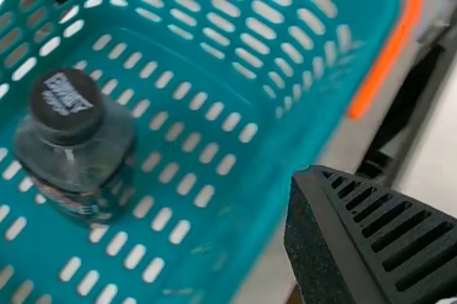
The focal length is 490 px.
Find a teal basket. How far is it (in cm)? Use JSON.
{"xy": [218, 10], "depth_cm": 39.3}
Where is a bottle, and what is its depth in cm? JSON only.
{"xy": [77, 135], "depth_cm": 24.9}
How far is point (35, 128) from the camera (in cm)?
25.2
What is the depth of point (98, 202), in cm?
30.8
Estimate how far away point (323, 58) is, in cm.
33.1
